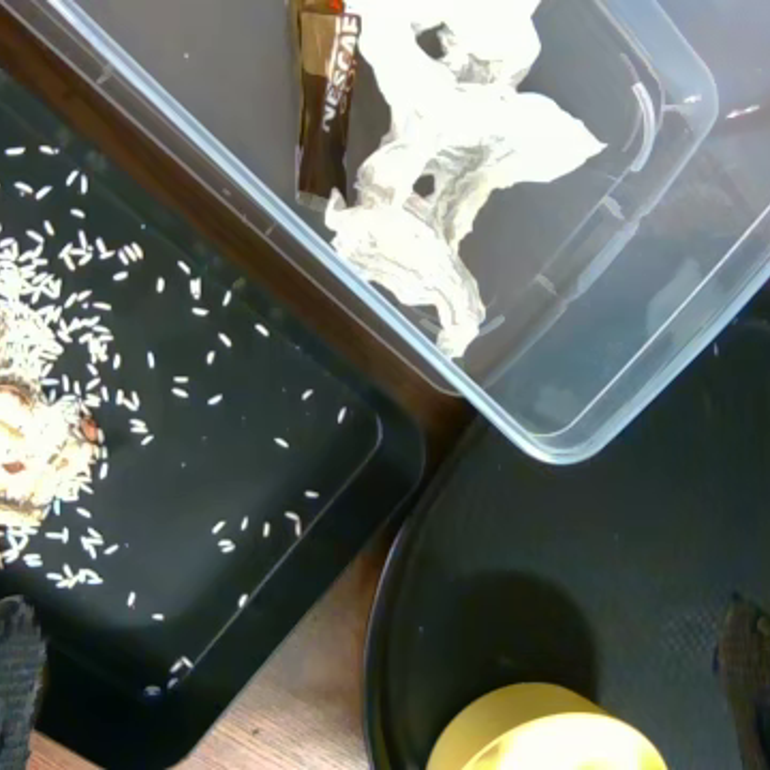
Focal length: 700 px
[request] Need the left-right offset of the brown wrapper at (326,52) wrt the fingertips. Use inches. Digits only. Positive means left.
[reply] +0.9
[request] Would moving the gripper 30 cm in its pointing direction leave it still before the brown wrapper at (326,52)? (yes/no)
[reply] no
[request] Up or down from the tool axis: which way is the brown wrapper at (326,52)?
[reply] up
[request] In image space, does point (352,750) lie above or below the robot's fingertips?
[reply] below
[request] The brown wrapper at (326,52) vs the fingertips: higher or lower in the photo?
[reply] higher
